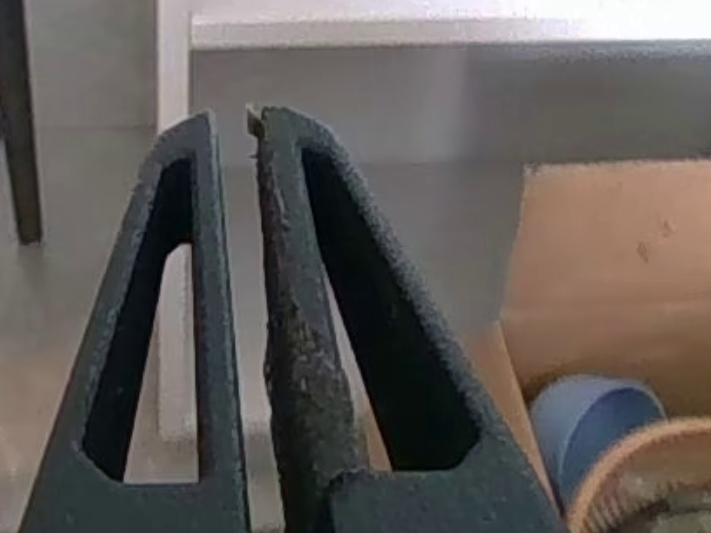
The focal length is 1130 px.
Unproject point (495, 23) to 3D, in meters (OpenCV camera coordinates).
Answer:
(0.078, -0.139, 0.661)

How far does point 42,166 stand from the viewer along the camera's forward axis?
4.161ft

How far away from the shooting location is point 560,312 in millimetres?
811

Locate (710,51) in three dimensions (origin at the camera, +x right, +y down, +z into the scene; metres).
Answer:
(0.313, -0.195, 1.074)

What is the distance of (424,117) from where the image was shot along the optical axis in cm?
108.2

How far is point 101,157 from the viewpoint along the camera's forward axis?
129.0 centimetres

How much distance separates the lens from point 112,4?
5.183 ft

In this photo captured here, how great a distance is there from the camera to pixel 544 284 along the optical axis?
0.794 meters

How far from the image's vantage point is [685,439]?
30.57 inches

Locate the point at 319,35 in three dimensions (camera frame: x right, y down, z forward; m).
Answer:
(-0.021, -0.131, 0.644)

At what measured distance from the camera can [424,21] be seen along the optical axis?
2.135 feet

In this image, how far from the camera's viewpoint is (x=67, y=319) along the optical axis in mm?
1082
